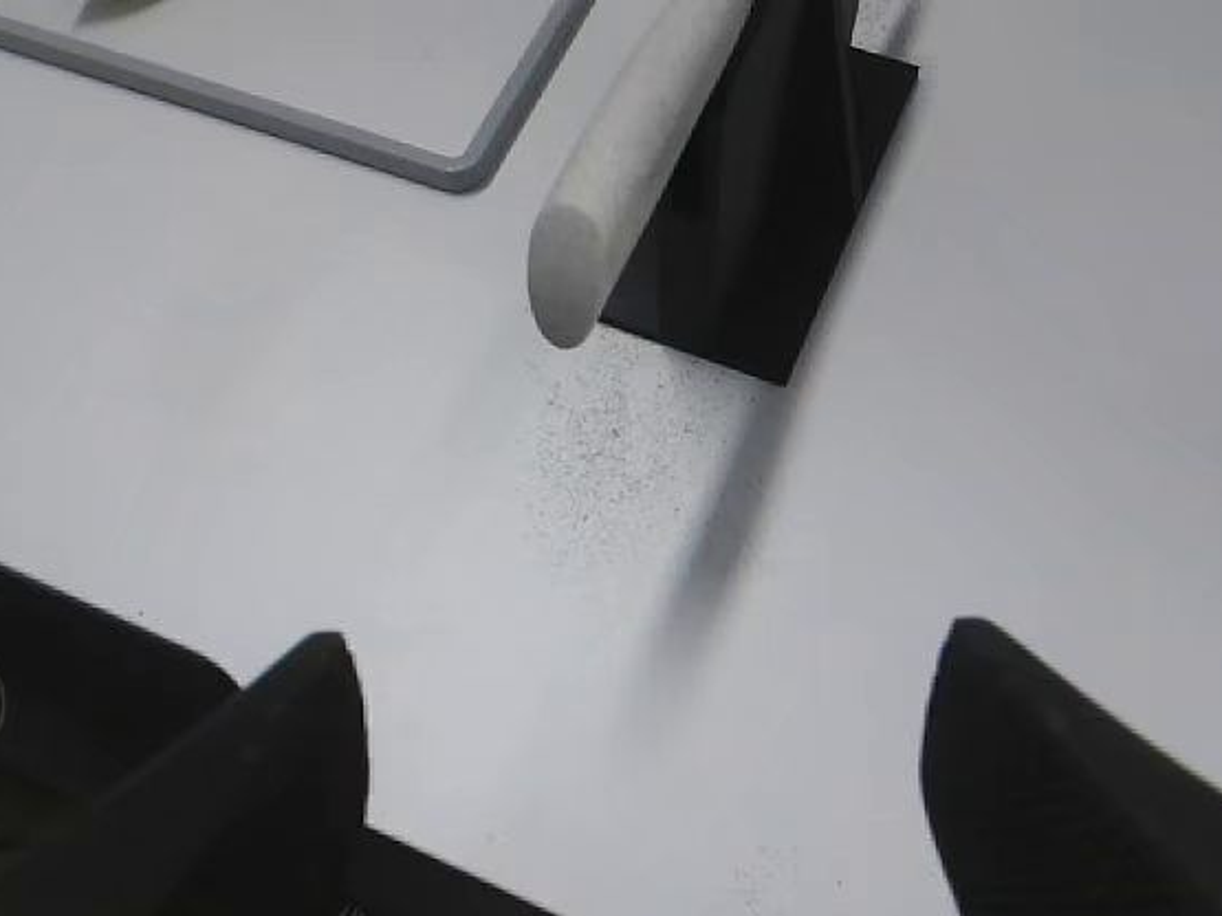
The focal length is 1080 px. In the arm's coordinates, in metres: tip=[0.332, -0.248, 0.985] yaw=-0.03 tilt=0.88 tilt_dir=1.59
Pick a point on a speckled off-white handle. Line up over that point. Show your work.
Speckled off-white handle: pixel (604, 197)
Going straight down, the gripper lands at: (686, 893)
Gap right in the picture ≈ -0.010 m
Gap up in the picture ≈ 0.120 m
Picture right, in the arm's axes = (cos(yaw), sin(yaw)) = (cos(-0.03), sin(-0.03)) = (1.000, -0.030)
Picture up, in the arm's axes = (-sin(yaw), cos(yaw)) = (0.030, 1.000)
Move = gap right * picture right + gap up * picture up = -0.010 * (1.000, -0.030) + 0.120 * (0.030, 1.000) = (-0.006, 0.120) m
Goal = tip + move = (0.332, -0.248) + (-0.006, 0.120) = (0.326, -0.128) m
Length of the move = sqrt((-0.006)^2 + 0.120^2) = 0.120 m
Lined up before the move (within 0.02 m)? 0.120 >= 0.02, so no
